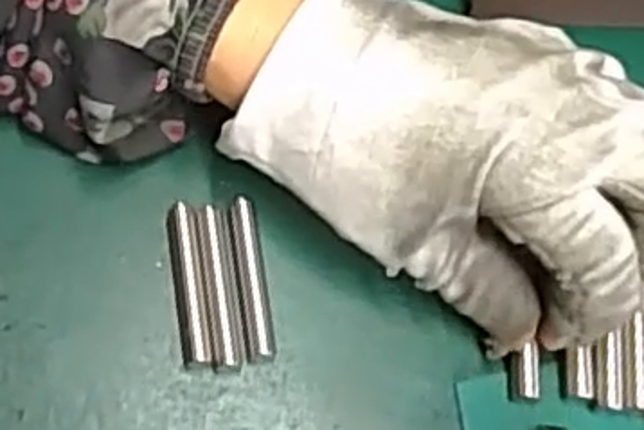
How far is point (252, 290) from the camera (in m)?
0.300
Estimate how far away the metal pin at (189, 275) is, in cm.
30.1
